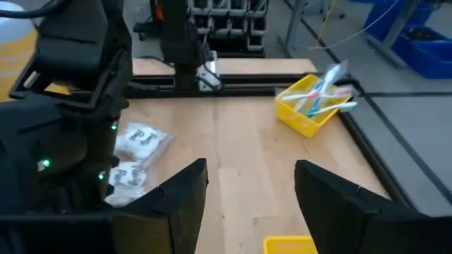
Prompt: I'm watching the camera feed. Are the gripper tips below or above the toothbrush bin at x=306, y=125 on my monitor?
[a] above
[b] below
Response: b

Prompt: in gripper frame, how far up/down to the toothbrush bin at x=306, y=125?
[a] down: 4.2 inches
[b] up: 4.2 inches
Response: a

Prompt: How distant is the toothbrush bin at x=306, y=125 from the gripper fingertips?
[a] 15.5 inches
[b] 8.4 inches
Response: a

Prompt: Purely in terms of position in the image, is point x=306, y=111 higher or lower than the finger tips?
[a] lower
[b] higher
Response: b

